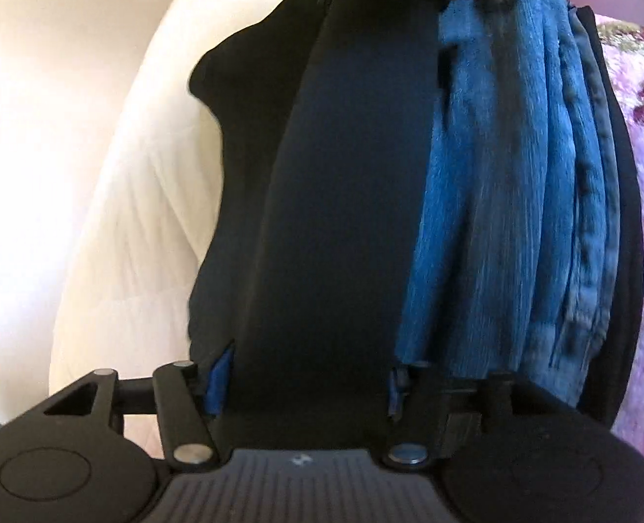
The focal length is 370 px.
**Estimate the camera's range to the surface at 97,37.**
413 millimetres.

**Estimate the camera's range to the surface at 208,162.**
343 millimetres.

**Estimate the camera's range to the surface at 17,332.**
529 millimetres.

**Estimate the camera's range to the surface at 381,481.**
55 millimetres.

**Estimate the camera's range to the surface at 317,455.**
63 millimetres.

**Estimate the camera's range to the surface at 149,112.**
328 millimetres.

